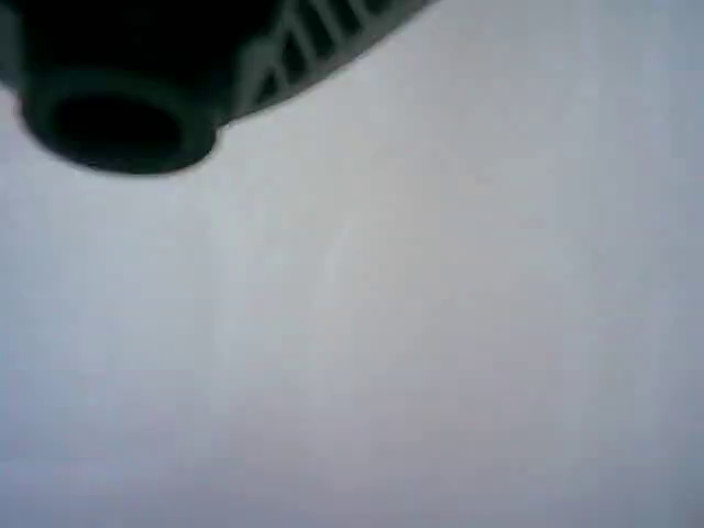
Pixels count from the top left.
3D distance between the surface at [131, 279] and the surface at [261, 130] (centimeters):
9.3
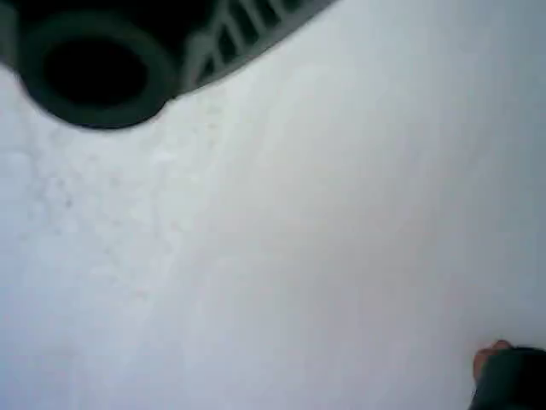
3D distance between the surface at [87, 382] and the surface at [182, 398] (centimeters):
6.4
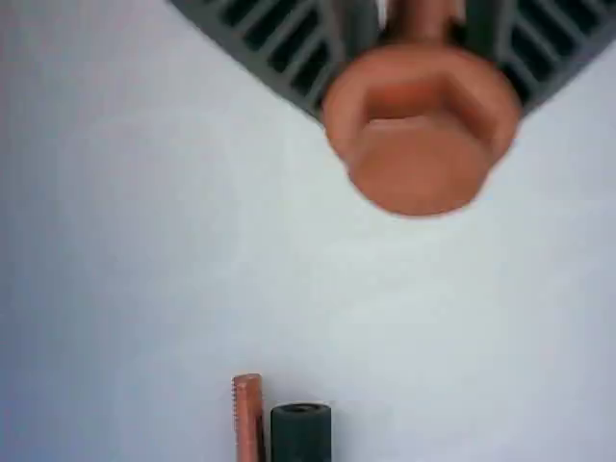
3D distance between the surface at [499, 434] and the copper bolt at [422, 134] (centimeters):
29.3
